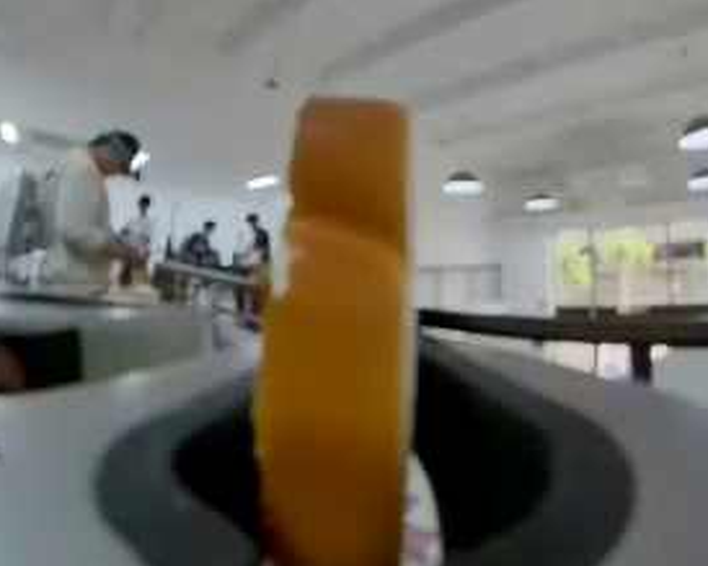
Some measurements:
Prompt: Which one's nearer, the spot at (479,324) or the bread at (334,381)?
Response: the bread at (334,381)

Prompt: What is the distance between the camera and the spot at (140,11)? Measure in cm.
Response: ~266.0cm

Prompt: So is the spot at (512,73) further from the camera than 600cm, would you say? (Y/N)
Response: N

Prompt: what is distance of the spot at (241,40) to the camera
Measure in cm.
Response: ~351.1cm

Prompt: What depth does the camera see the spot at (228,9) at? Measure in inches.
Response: ~117.7in

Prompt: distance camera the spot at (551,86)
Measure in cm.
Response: ~406.2cm

